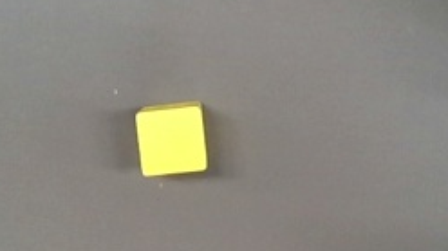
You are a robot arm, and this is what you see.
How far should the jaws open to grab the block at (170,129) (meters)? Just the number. 0.050
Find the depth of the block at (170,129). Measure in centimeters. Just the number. 52.4
